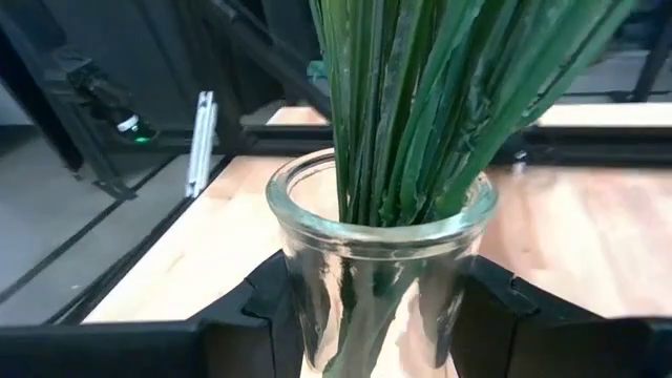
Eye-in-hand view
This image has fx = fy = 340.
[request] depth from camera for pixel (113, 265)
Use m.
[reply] 0.380 m.
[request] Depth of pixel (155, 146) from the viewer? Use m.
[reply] 0.598 m.
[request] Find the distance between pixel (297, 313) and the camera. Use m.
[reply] 0.081 m.
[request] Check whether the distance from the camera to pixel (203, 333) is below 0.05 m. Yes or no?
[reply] Yes.
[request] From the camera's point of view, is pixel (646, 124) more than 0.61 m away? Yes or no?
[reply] No.
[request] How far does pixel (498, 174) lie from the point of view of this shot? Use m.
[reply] 0.429 m.
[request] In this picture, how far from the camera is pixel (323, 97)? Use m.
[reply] 0.465 m.
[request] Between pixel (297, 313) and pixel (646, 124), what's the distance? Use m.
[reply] 0.564 m.
